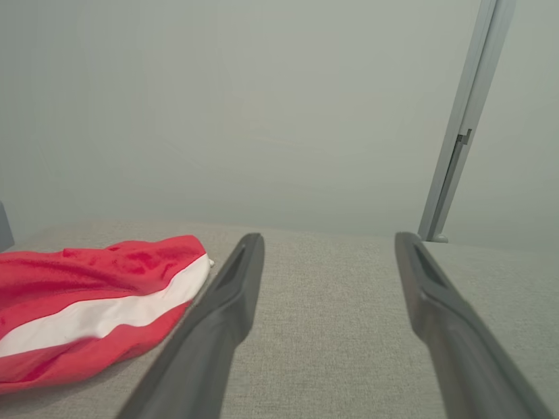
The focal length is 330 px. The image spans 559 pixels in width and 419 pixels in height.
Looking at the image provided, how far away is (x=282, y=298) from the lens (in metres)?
0.330

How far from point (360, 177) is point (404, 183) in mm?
103

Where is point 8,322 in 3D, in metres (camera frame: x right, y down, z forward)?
(-0.184, 0.077, 0.255)

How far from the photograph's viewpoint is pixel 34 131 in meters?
0.715

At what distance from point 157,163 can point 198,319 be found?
2.317ft

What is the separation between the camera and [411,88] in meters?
0.643

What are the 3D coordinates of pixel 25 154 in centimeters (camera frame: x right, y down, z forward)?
(-50.5, -11.0, 74.0)

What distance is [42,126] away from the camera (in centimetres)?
71.0

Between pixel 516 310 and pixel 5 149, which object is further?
pixel 5 149

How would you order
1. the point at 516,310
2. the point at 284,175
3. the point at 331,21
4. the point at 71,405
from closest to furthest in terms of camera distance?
the point at 71,405, the point at 516,310, the point at 331,21, the point at 284,175

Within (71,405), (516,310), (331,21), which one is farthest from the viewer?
(331,21)

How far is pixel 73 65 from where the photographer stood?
65.5 cm

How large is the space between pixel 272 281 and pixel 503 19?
0.676m

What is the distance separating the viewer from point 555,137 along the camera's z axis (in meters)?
0.662

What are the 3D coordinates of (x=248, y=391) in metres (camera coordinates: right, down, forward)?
(-0.020, 0.125, 0.240)

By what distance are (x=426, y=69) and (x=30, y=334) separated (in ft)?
2.280

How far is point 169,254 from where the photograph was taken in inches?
13.87

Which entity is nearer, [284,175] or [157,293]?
[157,293]

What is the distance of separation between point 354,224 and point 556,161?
19.65 inches

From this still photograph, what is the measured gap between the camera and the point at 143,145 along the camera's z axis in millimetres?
720

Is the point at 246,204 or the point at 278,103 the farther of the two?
the point at 246,204

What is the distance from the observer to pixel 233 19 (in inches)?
24.02

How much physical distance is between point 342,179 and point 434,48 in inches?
12.70
